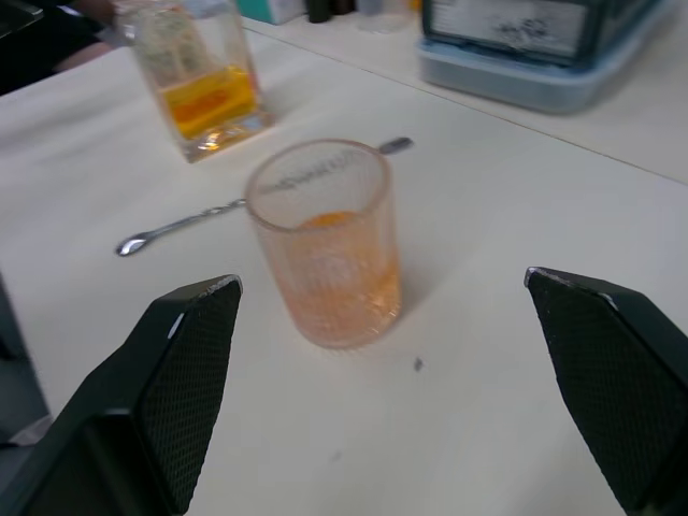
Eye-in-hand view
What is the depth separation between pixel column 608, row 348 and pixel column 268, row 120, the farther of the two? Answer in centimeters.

33.5

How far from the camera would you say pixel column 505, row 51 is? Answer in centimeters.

37.3

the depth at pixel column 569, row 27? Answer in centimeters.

33.0

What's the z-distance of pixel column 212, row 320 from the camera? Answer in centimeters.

8.0

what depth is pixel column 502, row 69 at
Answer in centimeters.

35.8

